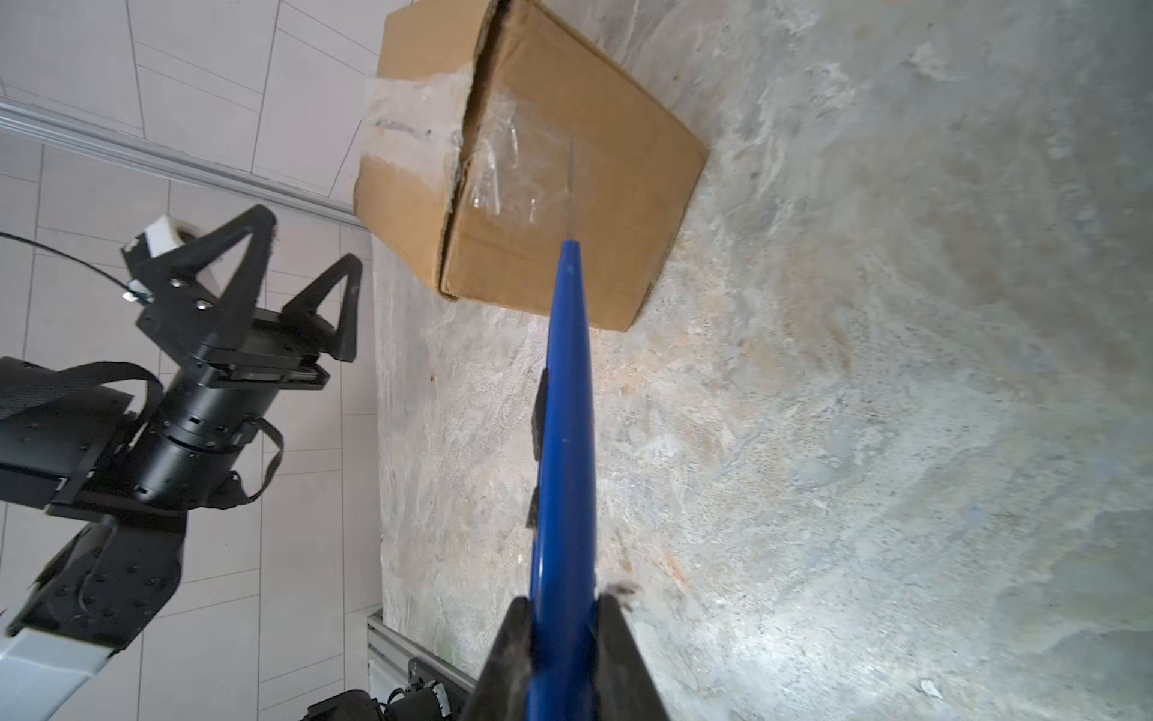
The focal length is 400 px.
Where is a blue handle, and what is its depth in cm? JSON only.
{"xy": [562, 581], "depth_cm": 8.1}
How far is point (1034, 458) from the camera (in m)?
0.158
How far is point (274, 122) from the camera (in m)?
0.627
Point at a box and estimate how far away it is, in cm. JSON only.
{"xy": [522, 148], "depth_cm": 19.7}
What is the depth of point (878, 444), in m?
0.194
